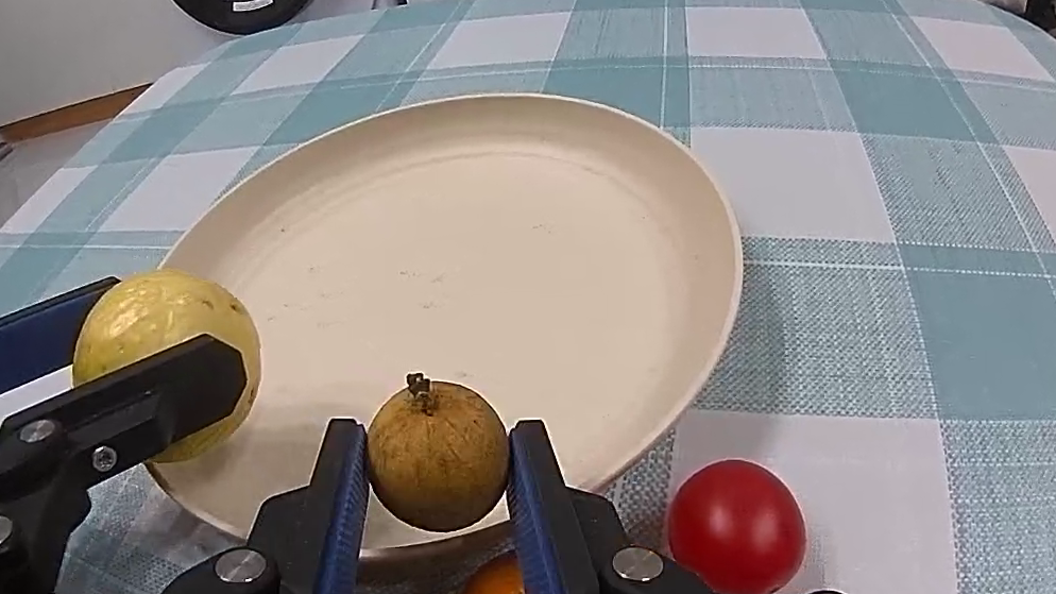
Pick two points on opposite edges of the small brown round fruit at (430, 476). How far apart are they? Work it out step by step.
Real span ≈ 2.7 cm
Edges: (415, 529), (459, 385)
Span in pixels = √((459 - 415)² + (529 - 385)²) = 151 px
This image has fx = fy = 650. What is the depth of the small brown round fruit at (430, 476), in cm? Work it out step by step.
Depth = focal length × real span / span in pixels = 650 × 2.7 / 151 = 11.6 cm
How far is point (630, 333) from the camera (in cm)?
18.3
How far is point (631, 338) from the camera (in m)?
0.181
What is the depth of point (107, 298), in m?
0.150
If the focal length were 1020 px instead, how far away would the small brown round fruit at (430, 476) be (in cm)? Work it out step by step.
Depth = focal length × real span / span in pixels = 1020 × 2.7 / 151 = 18.2 cm
